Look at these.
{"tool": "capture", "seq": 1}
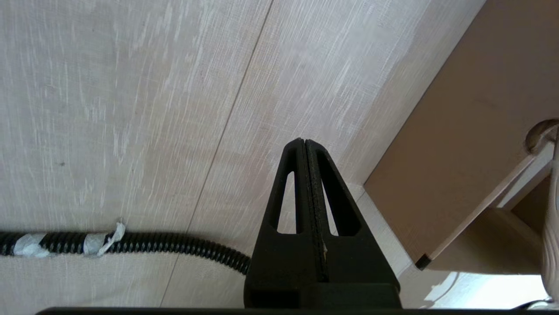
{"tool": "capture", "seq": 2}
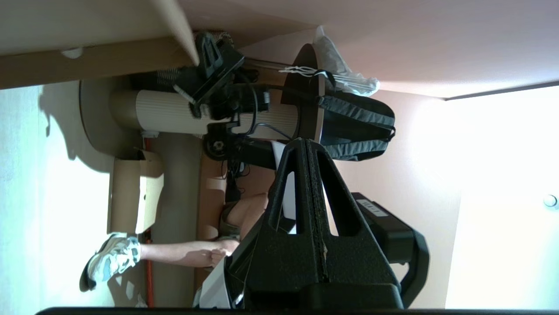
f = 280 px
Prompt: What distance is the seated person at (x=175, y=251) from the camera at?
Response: 116.8 cm

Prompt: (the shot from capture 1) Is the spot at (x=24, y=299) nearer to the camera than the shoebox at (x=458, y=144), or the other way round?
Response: The shoebox at (x=458, y=144)

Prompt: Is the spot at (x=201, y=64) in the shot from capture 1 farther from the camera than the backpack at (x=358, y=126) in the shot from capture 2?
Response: No

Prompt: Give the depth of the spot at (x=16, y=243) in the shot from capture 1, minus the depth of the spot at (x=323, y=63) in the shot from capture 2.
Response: -66.7 cm

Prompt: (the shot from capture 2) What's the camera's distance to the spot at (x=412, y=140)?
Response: 187.1 cm

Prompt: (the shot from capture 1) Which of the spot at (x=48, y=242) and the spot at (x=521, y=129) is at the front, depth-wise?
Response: The spot at (x=521, y=129)

